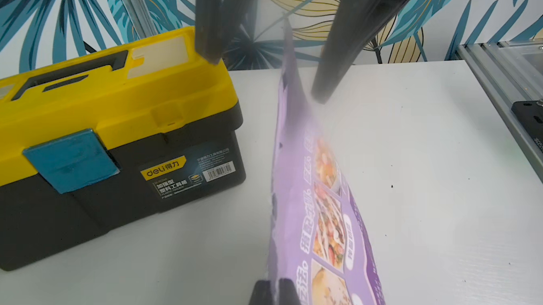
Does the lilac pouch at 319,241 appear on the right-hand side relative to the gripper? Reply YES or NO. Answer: YES
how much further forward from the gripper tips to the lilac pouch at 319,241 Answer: around 3.9 centimeters
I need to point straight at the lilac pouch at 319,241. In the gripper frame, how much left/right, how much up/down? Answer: right by 2.4 centimeters / down by 2.0 centimeters
